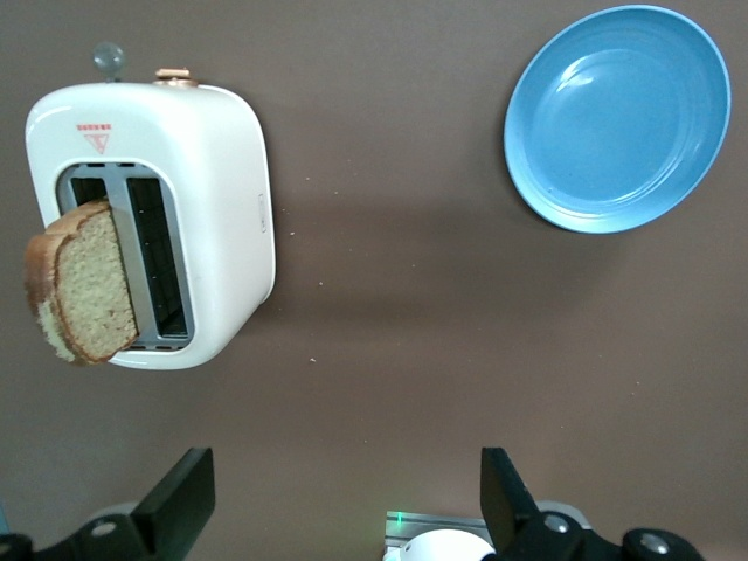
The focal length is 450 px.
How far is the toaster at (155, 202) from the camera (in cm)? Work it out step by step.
True size ≈ 21.6 cm
Edges: (134, 83), (185, 367)
Size in pixels = √((185 - 134)² + (367 - 83)²) = 289 px
Distance from the camera = focal length × true size / size in pixels = 450 × 21.6 / 289 = 33.6 cm
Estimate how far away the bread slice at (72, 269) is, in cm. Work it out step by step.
True size ≈ 10.1 cm
Edges: (61, 217), (93, 362)
Size in pixels = √((93 - 61)² + (362 - 217)²) = 148 px
Distance from the camera = focal length × true size / size in pixels = 450 × 10.1 / 148 = 30.7 cm
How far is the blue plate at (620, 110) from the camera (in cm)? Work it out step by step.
True size ≈ 19.6 cm
Edges: (544, 46), (690, 191)
Size in pixels = √((690 - 544)² + (191 - 46)²) = 206 px
Distance from the camera = focal length × true size / size in pixels = 450 × 19.6 / 206 = 42.8 cm
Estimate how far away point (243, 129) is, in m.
0.401
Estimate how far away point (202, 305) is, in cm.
35.1
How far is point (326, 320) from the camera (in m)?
0.533
